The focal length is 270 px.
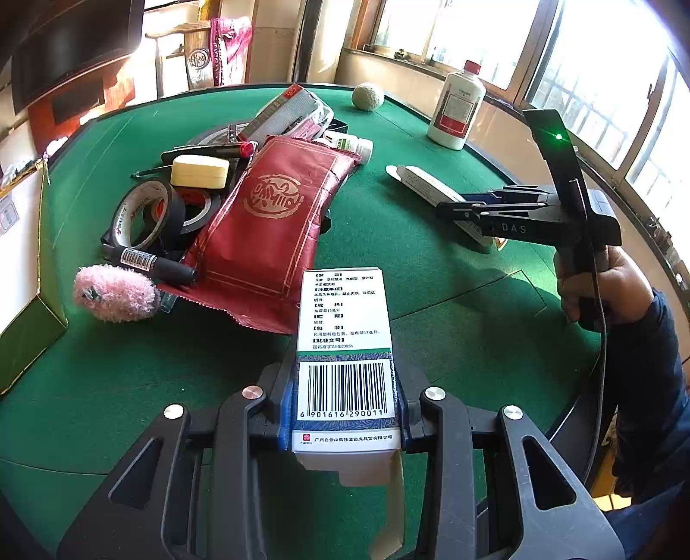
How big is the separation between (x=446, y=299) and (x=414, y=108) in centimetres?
63.6

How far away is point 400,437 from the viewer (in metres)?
0.07

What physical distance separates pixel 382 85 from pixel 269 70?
0.91 m

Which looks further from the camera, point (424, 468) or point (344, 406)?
point (424, 468)

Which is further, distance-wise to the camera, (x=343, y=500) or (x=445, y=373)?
(x=445, y=373)

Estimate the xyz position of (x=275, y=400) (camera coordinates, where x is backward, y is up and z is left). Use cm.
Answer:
(-7.4, -3.7, 2.0)

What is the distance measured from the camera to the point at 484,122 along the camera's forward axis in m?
1.02

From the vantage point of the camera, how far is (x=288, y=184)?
0.16 m

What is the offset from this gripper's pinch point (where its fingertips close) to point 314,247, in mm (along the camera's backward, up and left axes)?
(-16, 53, 14)

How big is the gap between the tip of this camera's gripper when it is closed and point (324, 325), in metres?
0.04

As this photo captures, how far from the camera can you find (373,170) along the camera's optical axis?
0.990 ft

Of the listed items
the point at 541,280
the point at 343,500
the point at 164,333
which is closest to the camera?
the point at 343,500

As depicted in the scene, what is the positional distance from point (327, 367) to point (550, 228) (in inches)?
7.17

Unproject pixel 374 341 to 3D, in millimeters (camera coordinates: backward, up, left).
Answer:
(-94, -22, -12)

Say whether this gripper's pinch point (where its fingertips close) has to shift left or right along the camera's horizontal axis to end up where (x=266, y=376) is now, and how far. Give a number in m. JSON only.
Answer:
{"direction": "left", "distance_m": 0.026}

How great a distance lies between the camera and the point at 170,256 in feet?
0.49

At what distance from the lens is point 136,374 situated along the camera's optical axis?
0.378ft

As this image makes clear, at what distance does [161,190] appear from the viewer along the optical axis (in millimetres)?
139

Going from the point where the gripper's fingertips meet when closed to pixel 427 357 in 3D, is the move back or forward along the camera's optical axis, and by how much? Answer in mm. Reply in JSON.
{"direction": "forward", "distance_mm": 29}

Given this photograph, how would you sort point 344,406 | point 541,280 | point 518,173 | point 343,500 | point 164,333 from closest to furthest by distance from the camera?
1. point 344,406
2. point 343,500
3. point 164,333
4. point 541,280
5. point 518,173

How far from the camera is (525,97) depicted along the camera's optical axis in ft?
2.60

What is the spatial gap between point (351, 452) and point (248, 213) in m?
0.13

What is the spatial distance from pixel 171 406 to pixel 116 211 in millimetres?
153

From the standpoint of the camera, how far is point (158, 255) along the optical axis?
136mm

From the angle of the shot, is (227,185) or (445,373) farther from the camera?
(227,185)

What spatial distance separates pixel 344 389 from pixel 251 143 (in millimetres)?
203

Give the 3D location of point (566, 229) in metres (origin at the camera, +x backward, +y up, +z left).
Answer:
(-0.139, 0.037, -0.163)
